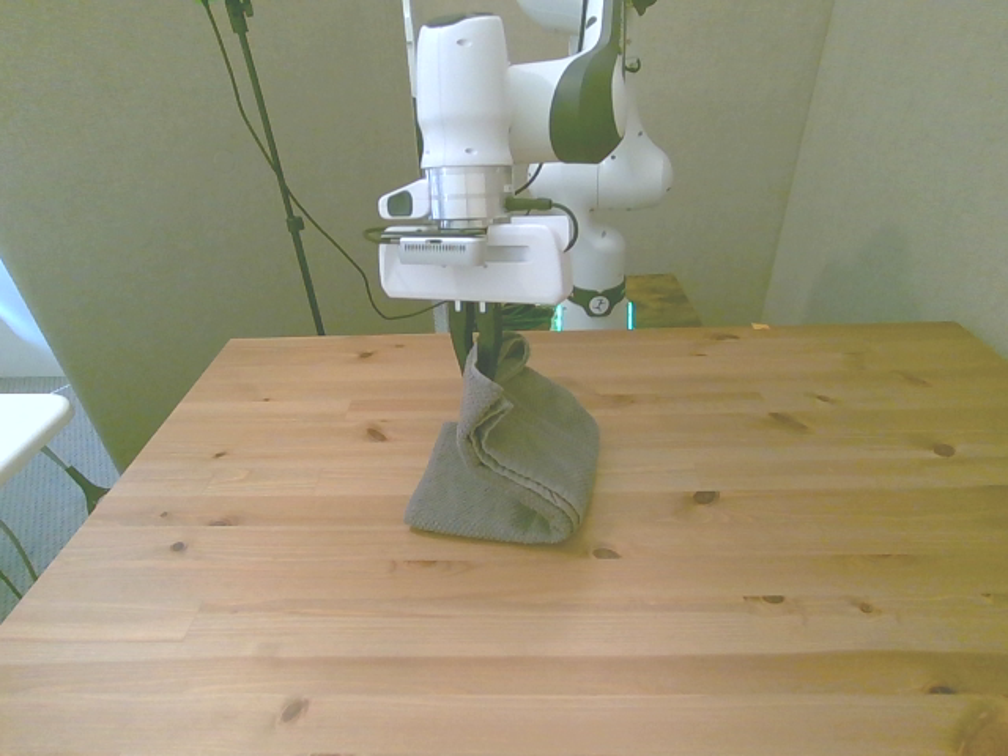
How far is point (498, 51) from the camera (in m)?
0.55
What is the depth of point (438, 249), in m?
0.61
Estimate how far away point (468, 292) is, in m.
0.61
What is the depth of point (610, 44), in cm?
59.9
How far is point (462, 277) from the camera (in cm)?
60.8
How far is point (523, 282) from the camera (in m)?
0.58
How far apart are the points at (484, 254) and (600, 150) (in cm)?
15.2
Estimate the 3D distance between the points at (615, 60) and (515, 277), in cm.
23.1
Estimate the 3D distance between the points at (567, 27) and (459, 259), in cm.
33.6
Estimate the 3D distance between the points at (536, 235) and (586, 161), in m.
0.11
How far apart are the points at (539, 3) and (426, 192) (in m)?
0.32
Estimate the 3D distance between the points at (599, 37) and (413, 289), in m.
0.31
